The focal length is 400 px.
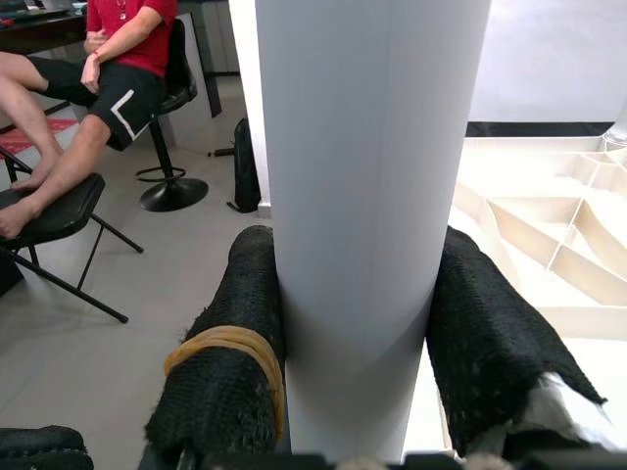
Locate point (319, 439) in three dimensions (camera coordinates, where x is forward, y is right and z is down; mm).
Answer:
(93, 2, 49)

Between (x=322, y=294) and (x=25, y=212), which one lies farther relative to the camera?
(x=25, y=212)

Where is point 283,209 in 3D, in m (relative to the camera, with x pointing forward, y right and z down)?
(0.065, -0.005, -0.003)

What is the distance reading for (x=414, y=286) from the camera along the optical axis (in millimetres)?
68

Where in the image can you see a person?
(107,69)

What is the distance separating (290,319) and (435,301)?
0.028m

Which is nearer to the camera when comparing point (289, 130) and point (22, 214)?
point (289, 130)

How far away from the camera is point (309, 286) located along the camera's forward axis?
6.8cm

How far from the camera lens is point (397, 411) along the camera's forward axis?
0.292 ft

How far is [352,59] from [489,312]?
0.140 ft

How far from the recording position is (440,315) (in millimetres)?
73

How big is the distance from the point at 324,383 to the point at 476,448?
0.097ft

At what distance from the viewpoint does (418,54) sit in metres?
0.052

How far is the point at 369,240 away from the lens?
6.1cm

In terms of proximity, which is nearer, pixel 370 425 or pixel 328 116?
pixel 328 116

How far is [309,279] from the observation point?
6.7cm

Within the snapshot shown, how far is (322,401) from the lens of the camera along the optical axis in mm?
84
